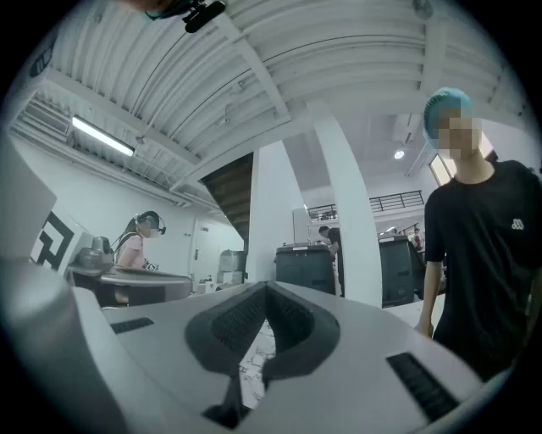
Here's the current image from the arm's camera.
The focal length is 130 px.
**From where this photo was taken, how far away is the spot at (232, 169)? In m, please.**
I'd say 2.052 m.

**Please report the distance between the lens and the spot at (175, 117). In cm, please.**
About 118.0 cm.

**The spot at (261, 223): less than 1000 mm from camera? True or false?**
false

